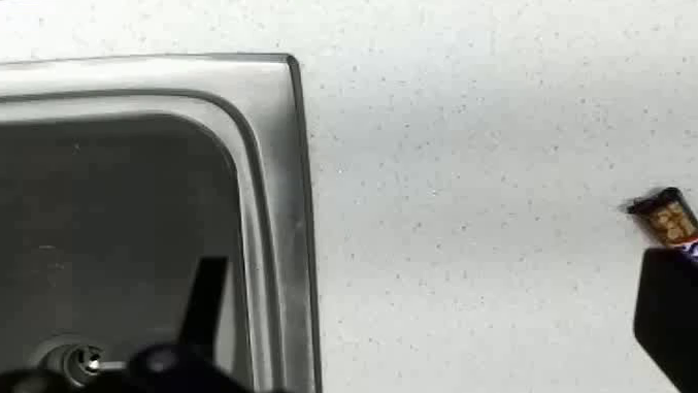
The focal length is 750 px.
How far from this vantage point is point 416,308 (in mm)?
550

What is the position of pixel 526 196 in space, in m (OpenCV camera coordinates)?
(0.121, 0.000, 0.528)

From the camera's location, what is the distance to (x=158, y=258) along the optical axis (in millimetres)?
659

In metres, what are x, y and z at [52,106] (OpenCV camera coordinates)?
(-0.198, -0.060, 0.488)

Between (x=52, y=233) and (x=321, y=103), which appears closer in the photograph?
(x=321, y=103)

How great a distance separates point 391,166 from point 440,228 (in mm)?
58

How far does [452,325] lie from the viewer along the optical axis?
55.7cm

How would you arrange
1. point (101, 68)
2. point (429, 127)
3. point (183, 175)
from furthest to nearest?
point (183, 175)
point (429, 127)
point (101, 68)

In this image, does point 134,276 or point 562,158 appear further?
point 134,276

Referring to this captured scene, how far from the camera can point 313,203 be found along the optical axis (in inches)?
20.40

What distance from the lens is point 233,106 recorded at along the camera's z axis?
490 millimetres

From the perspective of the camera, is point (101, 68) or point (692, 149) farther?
point (692, 149)

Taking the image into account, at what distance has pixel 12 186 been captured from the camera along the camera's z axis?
627mm

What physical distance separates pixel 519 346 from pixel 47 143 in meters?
0.412

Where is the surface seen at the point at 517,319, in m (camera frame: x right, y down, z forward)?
(0.121, 0.089, 0.559)

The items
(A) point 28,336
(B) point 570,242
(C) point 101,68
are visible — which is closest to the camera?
(C) point 101,68

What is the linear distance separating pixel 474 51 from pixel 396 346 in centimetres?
22.0

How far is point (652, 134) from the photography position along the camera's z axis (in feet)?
1.709

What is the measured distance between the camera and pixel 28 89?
47.8cm

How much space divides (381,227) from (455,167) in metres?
0.065

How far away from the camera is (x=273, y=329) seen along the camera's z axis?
544 mm

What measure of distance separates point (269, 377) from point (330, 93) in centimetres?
21.6

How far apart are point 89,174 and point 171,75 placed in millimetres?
193
